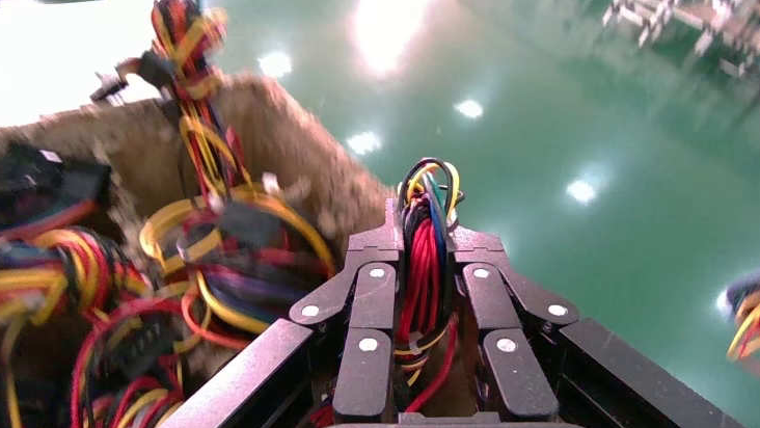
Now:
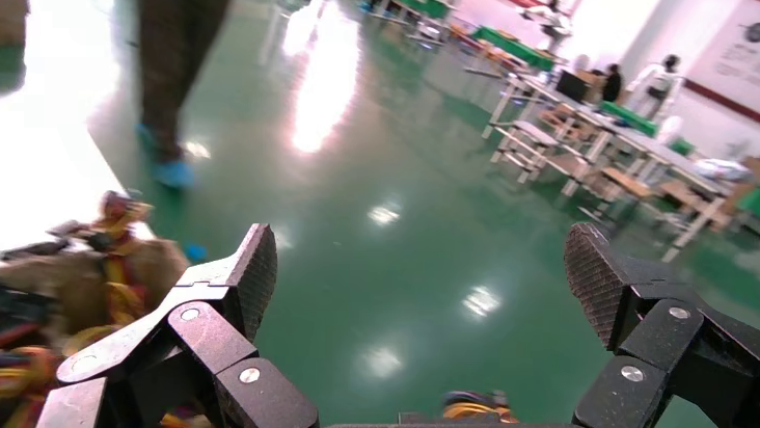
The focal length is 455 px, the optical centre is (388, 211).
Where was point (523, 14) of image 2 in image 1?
out of view
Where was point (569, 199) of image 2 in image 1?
[702, 58]
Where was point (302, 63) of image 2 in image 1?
out of view
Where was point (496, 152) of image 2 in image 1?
[608, 10]
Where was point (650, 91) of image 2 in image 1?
out of view
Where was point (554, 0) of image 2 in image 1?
out of view
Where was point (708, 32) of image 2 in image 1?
out of view
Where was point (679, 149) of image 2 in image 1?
out of view
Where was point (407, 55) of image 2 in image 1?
out of view
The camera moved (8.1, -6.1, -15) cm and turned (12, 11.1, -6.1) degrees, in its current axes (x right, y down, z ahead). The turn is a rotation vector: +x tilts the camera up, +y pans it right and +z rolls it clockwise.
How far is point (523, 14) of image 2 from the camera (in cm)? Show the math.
Same point in image 1: out of view, so can't triangulate
Estimated depth ≈ 628.0 cm
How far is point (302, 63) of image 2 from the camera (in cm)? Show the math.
Same point in image 1: out of view, so can't triangulate
Estimated depth ≈ 373.6 cm
